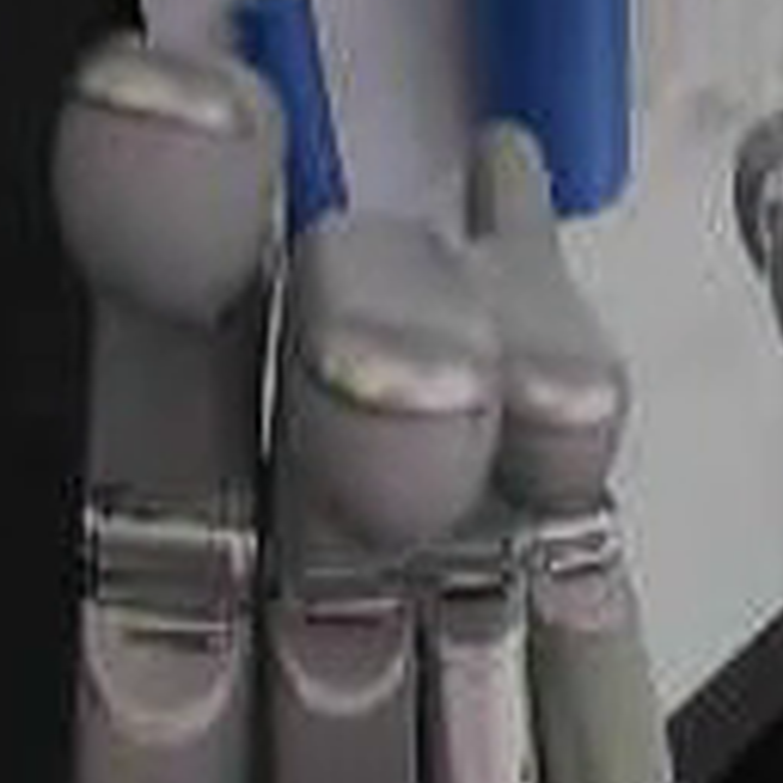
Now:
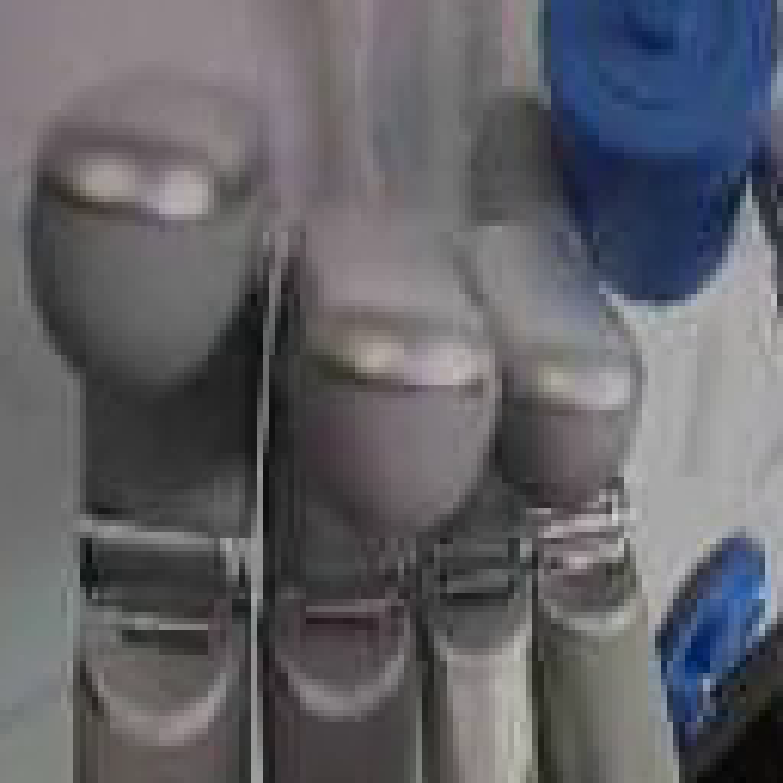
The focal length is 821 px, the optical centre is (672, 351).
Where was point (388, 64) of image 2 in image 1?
out of view
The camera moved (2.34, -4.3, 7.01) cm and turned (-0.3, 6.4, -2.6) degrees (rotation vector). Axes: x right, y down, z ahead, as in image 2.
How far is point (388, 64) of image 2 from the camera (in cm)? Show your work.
In image 1: out of view, so can't triangulate
Depth by eye ~ 11.7 cm
